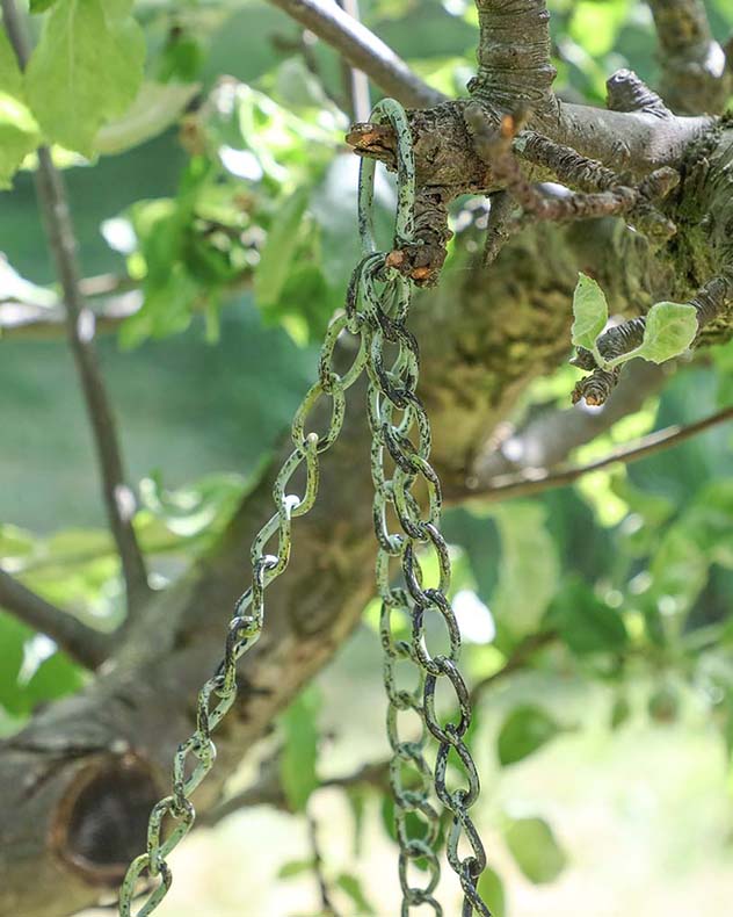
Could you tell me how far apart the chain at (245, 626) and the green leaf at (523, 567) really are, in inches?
19.9
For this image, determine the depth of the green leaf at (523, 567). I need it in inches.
46.2
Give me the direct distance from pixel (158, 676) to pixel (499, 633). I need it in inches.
10.8
